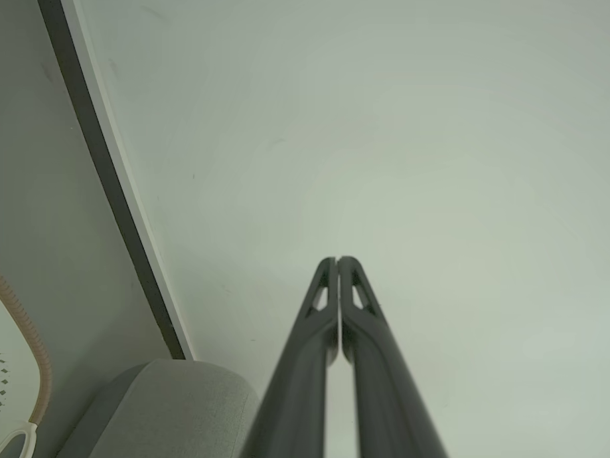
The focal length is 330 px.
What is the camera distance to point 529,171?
58.8 centimetres

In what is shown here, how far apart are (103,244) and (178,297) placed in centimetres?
22.5

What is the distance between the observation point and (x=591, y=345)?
30.94 inches

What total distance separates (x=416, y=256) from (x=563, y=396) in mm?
751

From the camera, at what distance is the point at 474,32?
495 mm

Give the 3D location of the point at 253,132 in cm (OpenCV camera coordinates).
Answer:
(-9.4, -17.9, 61.6)

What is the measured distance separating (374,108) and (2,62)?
578mm

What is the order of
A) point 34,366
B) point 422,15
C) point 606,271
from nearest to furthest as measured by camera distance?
point 34,366 → point 422,15 → point 606,271

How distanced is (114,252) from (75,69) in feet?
1.21

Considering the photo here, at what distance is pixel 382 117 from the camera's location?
0.58 metres

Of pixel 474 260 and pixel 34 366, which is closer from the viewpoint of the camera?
pixel 34 366

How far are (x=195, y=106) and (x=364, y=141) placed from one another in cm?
31.3

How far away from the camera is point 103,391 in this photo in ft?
2.14

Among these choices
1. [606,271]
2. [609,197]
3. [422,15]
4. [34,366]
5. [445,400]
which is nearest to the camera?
[34,366]

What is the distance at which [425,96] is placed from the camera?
0.55m

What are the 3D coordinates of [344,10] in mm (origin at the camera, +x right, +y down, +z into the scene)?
(63, -339, 504)

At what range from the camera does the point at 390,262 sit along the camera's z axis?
0.73 meters

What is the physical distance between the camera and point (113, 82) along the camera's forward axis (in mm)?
600

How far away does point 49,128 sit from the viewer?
582 mm

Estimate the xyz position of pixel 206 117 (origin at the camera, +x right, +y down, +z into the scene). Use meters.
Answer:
(-0.179, -0.203, 0.613)

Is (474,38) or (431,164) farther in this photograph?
(431,164)

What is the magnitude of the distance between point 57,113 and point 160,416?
0.57 meters

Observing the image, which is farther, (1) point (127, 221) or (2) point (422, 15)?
(1) point (127, 221)
